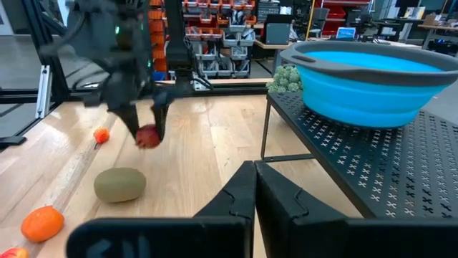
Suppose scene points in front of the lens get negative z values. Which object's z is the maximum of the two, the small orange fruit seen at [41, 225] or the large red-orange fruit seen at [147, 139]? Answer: The small orange fruit.
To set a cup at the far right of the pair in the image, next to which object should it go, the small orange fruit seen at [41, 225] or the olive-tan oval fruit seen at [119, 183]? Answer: The olive-tan oval fruit.
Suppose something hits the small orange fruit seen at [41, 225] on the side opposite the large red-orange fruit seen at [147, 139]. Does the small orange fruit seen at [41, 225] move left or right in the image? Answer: Right.
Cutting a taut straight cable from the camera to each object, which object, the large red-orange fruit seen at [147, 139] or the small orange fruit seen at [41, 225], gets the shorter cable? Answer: The small orange fruit.
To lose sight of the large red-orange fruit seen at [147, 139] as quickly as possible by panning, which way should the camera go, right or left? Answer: Right.
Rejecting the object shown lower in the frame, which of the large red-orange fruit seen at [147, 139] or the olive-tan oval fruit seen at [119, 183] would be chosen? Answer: The large red-orange fruit.
